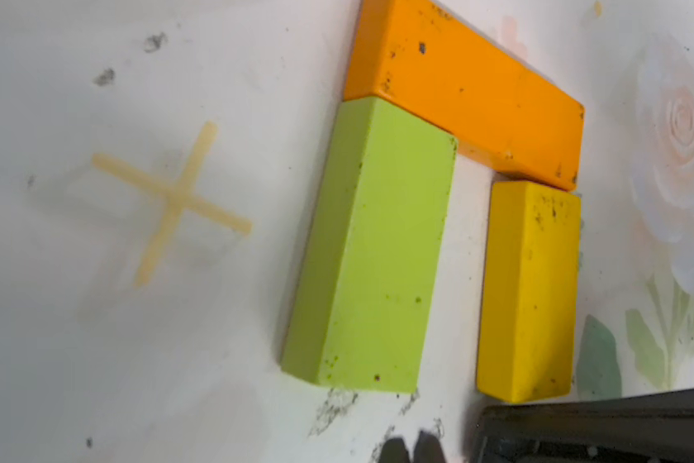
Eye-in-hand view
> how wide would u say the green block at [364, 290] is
Looks like 3.2 centimetres.
